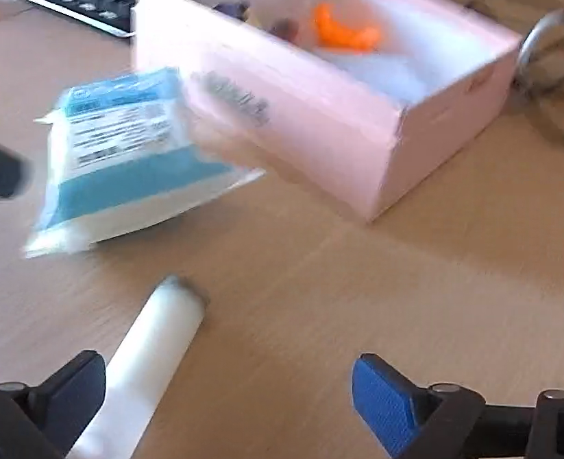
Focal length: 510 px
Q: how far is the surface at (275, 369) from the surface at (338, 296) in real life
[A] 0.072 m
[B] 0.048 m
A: [B] 0.048 m
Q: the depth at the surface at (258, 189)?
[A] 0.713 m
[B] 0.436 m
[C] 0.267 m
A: [C] 0.267 m
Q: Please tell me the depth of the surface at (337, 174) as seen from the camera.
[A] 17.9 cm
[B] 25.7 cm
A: [B] 25.7 cm
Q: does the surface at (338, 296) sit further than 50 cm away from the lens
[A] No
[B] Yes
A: [A] No
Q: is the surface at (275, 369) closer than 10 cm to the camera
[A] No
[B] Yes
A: [A] No
